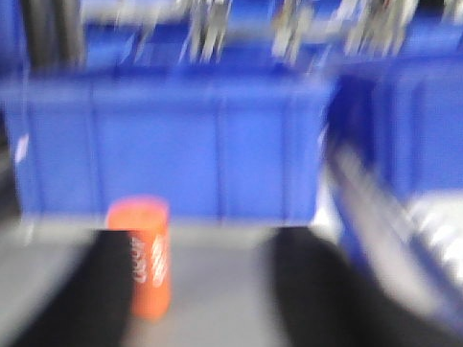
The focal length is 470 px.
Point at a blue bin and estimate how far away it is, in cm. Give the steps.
Position in the image: (226, 148)
Edge pixels: (11, 150), (319, 150)
Span in pixels = 319 - 11 = 308 px
True span ≈ 32.9 cm
Distance = focal length · true span / span in pixels = 470 · 32.9 / 308 = 50.2 cm
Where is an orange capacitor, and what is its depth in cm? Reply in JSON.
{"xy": [143, 216], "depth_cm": 35.9}
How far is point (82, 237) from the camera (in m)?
0.505
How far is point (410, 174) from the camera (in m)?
0.599
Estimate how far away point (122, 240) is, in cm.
11.6
